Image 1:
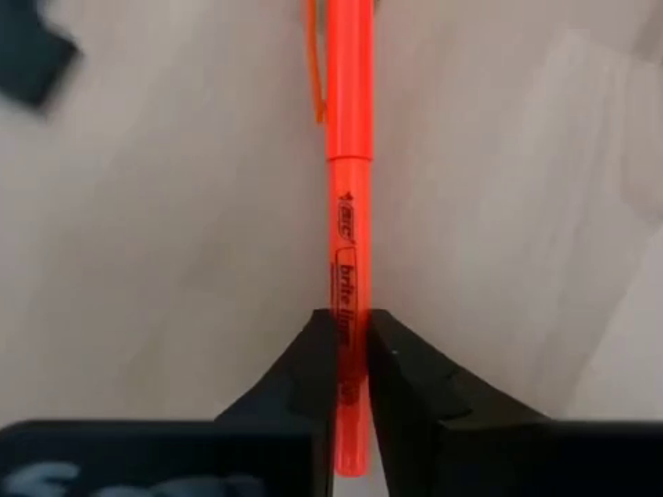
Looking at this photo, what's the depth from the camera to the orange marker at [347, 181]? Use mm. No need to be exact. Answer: Approx. 106 millimetres.
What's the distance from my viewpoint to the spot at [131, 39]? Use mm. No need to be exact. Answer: Approx. 131 millimetres.
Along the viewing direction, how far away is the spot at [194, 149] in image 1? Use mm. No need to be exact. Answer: Approx. 127 millimetres.
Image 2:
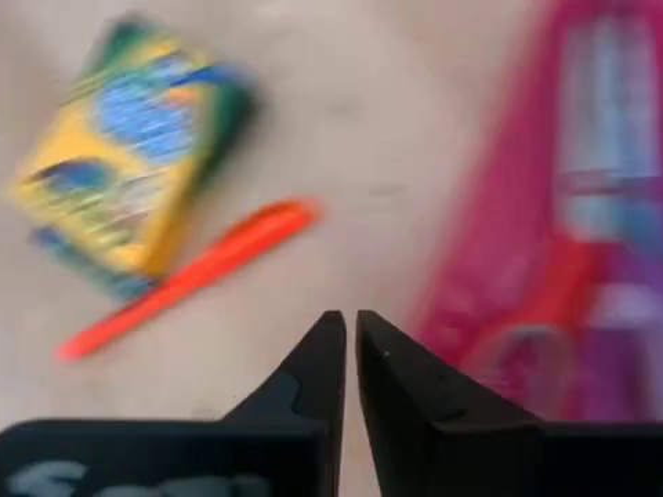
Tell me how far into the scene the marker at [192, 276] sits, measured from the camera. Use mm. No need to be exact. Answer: Approx. 208 millimetres.
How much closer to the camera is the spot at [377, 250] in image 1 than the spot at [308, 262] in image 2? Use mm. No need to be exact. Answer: 83 millimetres.
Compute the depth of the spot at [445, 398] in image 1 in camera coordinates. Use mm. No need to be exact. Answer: Approx. 65 millimetres.
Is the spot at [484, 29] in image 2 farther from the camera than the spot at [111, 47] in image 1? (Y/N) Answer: Y.
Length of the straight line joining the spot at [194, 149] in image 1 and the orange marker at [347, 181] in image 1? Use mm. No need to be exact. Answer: Approx. 50 millimetres.
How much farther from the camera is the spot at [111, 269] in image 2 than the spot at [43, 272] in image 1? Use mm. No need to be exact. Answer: 89 millimetres.
